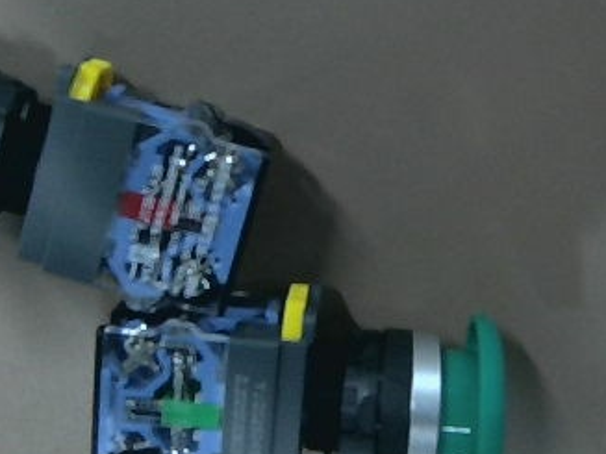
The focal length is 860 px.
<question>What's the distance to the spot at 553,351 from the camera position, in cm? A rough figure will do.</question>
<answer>19</answer>
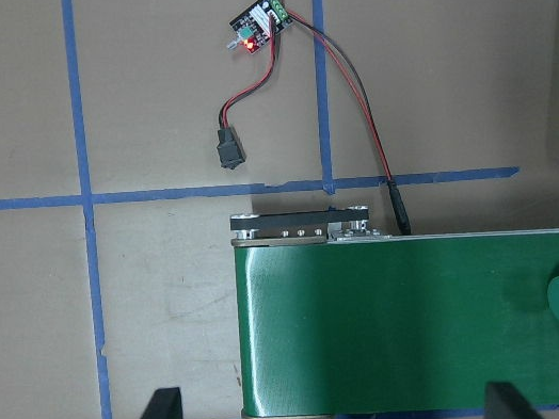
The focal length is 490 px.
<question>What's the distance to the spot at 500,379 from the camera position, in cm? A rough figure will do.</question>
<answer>42</answer>
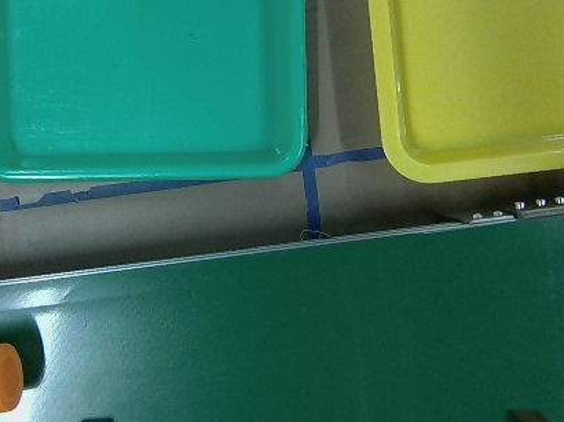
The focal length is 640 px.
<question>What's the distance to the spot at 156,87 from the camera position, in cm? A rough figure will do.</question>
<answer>50</answer>
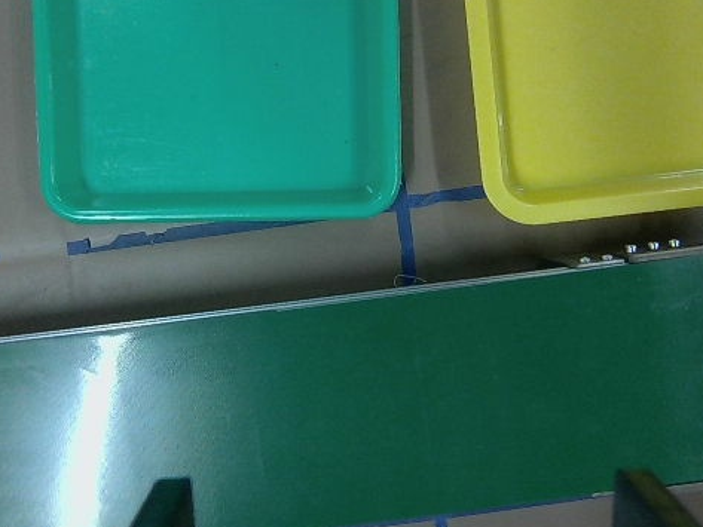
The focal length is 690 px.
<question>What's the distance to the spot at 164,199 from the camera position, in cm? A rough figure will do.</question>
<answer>50</answer>
